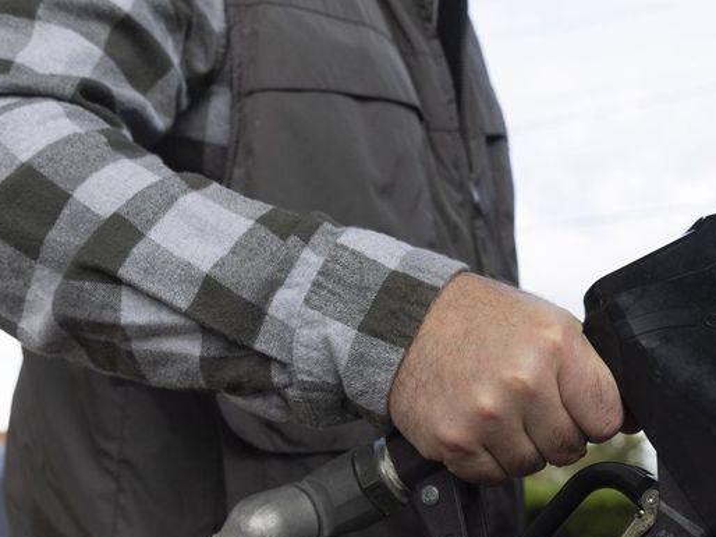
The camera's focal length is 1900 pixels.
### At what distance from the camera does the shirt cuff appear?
roughly 906mm

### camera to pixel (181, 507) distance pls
roughly 1124mm

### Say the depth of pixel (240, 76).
roughly 1099mm

